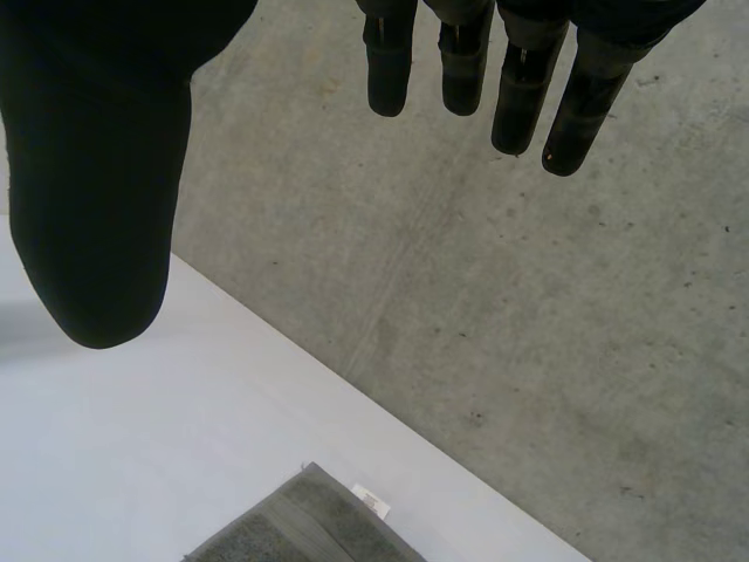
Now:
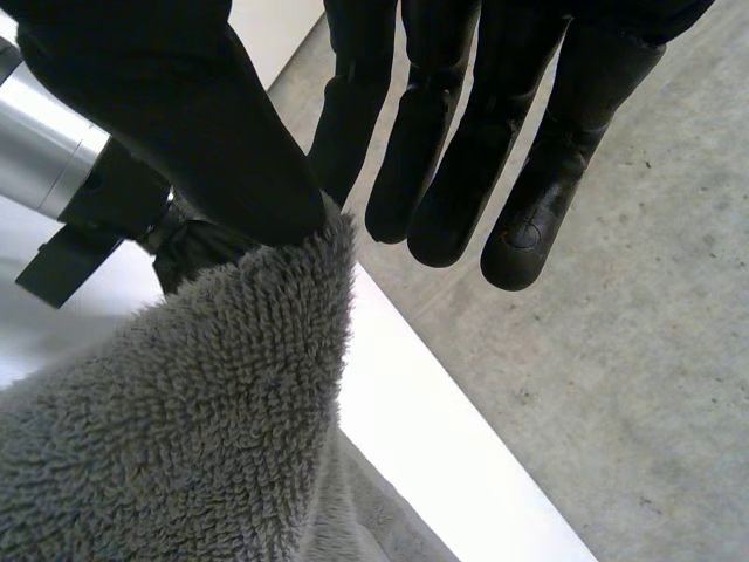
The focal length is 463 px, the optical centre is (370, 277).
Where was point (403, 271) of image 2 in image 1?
[322, 326]
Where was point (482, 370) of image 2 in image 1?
[429, 404]
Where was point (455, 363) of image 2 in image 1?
[401, 405]
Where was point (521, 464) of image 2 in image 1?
[496, 489]
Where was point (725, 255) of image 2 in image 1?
[612, 220]
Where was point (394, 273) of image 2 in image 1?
[315, 330]
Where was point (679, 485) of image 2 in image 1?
[650, 462]
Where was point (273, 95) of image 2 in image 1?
hidden
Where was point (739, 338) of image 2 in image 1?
[653, 297]
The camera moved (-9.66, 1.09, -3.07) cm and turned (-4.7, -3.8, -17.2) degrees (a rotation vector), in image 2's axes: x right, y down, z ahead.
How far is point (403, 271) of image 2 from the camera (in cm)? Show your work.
Same point in image 1: (322, 326)
Lens distortion: small
With the camera's turn undone = (322, 326) rotated by (4.7, 3.8, 17.2) degrees = (346, 277)
Disparity in x = 346 − 403 = -57 px
Pixels from centre = 346 − 370 = -24 px
Depth = (focal length × move right − pixels from centre × move ahead) / disparity = (463 × (-9.66) − (-24) × (-3.07)) / (-57) = (-4472.58 − 73.68) / (-57) = -4546.26 / (-57) = 79.8 cm
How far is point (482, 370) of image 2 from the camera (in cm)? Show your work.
Same point in image 1: (429, 404)
Lens distortion: small
With the camera's turn undone = (429, 404) rotated by (4.7, 3.8, 17.2) degrees = (424, 381)
Disparity in x = 424 − 482 = -58 px
Pixels from centre = 424 − 370 = 54 px
Depth = (focal length × move right − pixels from centre × move ahead) / disparity = (463 × (-9.66) − 54 × (-3.07)) / (-58) = (-4472.58 − (-165.78)) / (-58) = -4306.8 / (-58) = 74.3 cm
